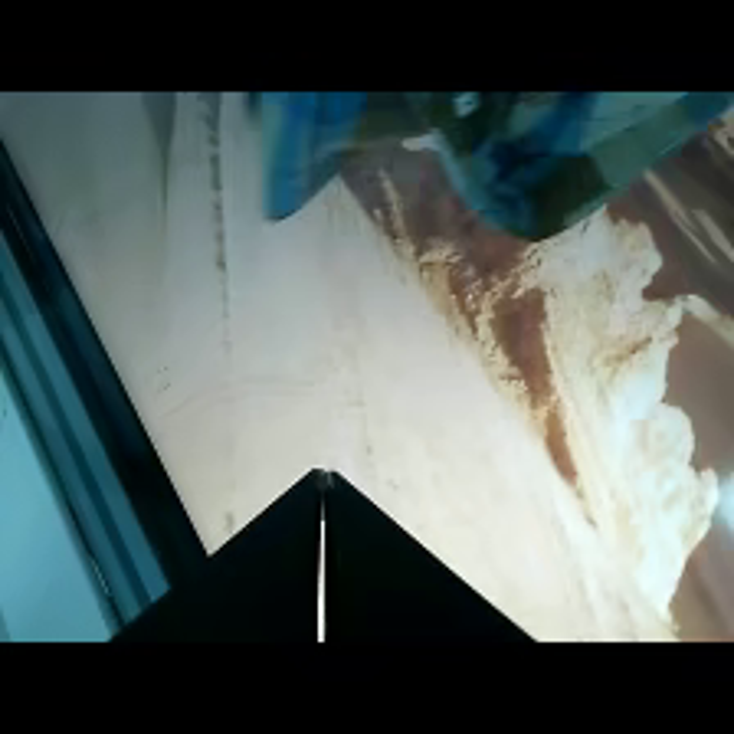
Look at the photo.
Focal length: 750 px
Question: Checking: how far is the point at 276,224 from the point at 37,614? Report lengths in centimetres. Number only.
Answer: 31.8

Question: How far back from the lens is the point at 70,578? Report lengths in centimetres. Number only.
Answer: 50.2

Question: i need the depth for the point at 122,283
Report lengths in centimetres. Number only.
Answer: 57.8

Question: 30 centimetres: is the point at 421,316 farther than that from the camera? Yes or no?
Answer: yes

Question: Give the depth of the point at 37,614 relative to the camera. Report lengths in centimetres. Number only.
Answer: 49.8

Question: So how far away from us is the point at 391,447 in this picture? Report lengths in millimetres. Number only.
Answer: 474

